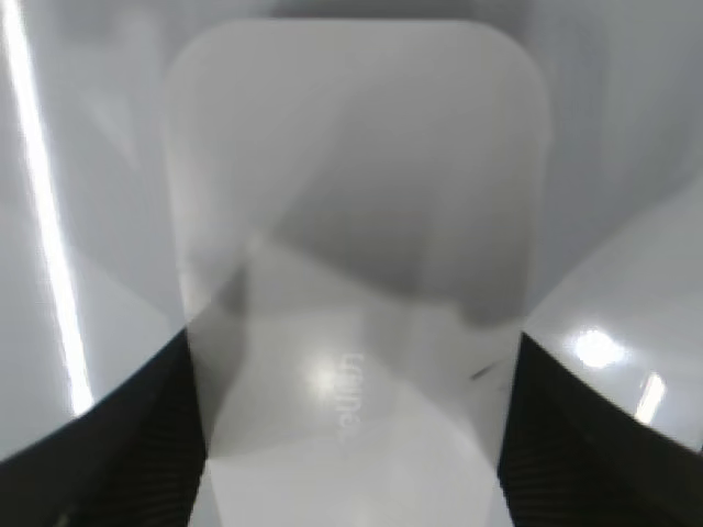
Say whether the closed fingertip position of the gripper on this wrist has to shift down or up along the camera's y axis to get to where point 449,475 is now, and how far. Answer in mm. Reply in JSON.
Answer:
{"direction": "down", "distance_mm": 28}

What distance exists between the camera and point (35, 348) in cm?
14.6

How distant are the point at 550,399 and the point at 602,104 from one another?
0.06 meters

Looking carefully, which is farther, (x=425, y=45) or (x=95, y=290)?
(x=95, y=290)

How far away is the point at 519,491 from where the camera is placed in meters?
0.10

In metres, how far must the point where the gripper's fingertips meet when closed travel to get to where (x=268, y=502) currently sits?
0.04

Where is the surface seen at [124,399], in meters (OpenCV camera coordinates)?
(-0.036, 0.025, 0.086)

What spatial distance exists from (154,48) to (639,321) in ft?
0.39

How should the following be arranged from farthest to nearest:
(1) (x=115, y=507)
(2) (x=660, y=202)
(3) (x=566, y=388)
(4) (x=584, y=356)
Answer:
(4) (x=584, y=356) → (2) (x=660, y=202) → (3) (x=566, y=388) → (1) (x=115, y=507)

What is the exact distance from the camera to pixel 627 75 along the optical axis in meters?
0.10

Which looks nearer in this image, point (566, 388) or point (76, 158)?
point (566, 388)

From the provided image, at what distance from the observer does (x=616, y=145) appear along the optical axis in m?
0.10

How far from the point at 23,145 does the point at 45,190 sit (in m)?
0.01

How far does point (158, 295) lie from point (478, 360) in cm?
7.8

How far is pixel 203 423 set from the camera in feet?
0.34

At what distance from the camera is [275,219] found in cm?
9.7

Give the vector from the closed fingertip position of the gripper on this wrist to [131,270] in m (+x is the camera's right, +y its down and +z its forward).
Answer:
(-0.053, -0.019, 0.010)

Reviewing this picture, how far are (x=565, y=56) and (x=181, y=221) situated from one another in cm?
7.6

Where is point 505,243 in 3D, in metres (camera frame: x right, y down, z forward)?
(0.027, 0.000, 0.098)

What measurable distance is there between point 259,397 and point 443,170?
2.43 inches

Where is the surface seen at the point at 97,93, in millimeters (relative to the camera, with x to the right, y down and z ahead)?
(-52, -30, 110)

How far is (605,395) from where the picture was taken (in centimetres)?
13.6

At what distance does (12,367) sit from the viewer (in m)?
0.15

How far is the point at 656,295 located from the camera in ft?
0.40

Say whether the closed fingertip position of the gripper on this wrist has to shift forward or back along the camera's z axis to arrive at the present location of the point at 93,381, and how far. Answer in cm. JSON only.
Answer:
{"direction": "forward", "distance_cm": 2.9}

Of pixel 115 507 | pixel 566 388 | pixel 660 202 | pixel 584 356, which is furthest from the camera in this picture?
pixel 584 356

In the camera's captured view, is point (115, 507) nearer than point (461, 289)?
Yes
